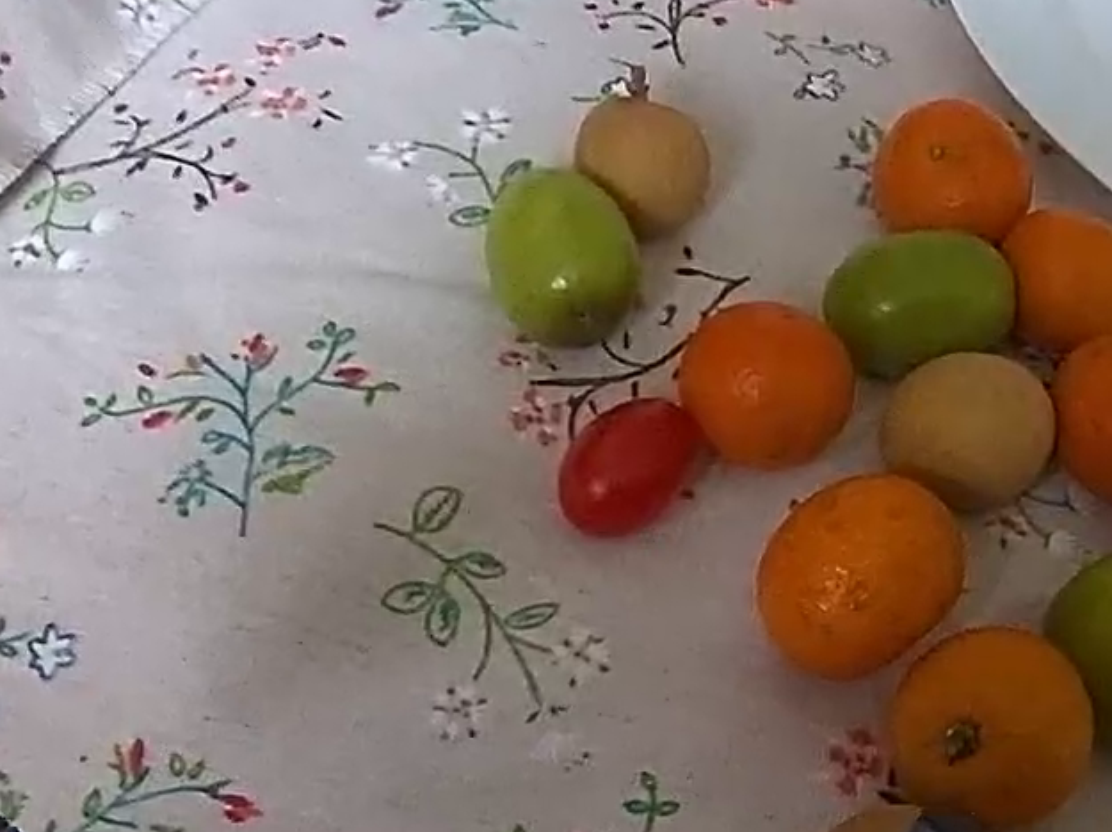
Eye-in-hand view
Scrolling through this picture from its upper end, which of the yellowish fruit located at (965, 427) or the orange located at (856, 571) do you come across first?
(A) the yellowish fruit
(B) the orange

(A) the yellowish fruit

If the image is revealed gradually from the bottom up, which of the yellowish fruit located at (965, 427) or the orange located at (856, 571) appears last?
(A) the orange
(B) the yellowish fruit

(B) the yellowish fruit

